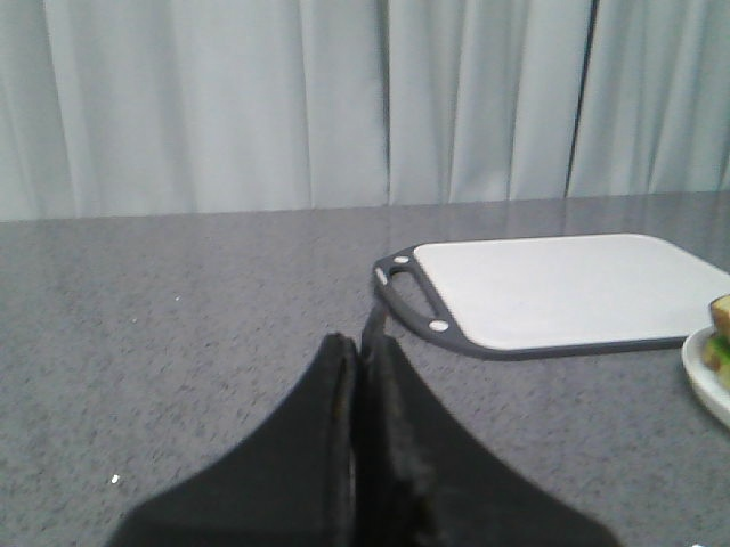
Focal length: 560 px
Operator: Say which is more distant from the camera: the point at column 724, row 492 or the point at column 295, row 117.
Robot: the point at column 295, row 117
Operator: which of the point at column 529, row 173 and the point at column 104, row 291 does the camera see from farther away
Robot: the point at column 529, row 173
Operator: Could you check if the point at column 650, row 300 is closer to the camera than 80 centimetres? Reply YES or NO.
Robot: YES
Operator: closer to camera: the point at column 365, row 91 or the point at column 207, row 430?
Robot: the point at column 207, row 430
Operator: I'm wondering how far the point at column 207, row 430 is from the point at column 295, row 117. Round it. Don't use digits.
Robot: forty-nine centimetres
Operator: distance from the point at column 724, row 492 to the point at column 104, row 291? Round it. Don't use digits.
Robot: fifty-two centimetres
